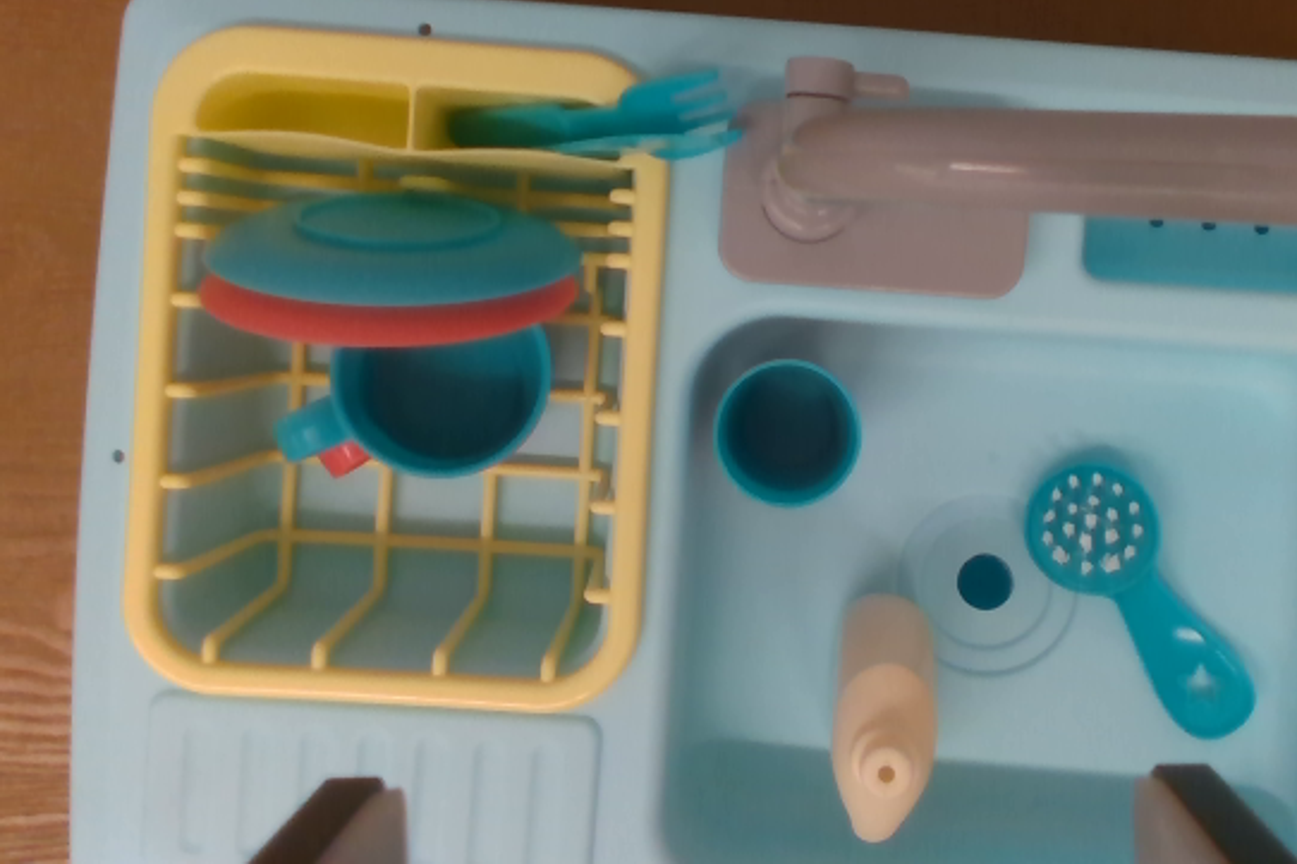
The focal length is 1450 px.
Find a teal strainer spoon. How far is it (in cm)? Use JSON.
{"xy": [1092, 522], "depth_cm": 45.1}
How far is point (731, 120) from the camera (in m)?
0.392
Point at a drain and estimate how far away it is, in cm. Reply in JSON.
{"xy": [996, 613], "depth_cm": 47.8}
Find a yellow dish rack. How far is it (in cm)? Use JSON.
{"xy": [283, 577], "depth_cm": 46.6}
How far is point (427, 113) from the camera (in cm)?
41.7
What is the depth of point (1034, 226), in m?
0.411
